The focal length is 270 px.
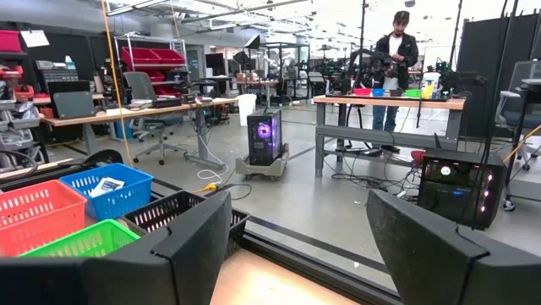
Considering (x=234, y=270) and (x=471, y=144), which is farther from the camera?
(x=471, y=144)

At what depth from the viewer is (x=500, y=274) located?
5.0cm

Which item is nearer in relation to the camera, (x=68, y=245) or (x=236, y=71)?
(x=68, y=245)

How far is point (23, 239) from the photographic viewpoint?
14.96 inches

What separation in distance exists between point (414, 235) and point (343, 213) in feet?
6.317

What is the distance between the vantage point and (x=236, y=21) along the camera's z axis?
14.388 ft

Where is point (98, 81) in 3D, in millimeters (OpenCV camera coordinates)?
(-2018, -836, 3154)

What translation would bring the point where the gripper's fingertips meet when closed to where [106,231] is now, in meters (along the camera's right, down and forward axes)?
(-0.233, 0.086, 0.257)

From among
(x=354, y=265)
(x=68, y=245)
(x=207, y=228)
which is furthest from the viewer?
(x=354, y=265)

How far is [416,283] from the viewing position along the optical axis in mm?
76

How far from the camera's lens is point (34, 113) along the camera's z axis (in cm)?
150.7

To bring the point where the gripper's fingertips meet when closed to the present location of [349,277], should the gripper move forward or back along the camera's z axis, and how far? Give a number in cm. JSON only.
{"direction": "forward", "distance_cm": 20.7}

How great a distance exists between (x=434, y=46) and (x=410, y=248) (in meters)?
4.184

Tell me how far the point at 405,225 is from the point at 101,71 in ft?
12.656

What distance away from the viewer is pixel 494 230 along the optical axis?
1683 millimetres

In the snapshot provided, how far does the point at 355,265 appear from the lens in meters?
1.400

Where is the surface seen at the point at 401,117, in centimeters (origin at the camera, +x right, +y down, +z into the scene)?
(129.0, -36.0, 270.1)

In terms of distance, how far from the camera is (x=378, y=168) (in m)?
2.676

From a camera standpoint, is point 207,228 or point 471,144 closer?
point 207,228

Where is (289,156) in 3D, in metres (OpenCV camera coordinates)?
(0.197, 0.029, 3.073)

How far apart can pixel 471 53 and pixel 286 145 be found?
68.70 inches

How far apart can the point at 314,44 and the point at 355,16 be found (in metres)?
0.772

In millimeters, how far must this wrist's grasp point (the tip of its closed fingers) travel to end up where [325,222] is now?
1778

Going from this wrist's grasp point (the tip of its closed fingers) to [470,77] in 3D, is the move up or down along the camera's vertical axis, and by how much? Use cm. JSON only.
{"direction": "up", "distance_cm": 42.7}

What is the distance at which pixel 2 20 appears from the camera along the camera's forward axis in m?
2.656

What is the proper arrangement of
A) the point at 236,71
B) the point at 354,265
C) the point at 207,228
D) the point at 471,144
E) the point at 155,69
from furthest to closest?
the point at 236,71 → the point at 155,69 → the point at 471,144 → the point at 354,265 → the point at 207,228

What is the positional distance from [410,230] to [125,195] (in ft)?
1.654
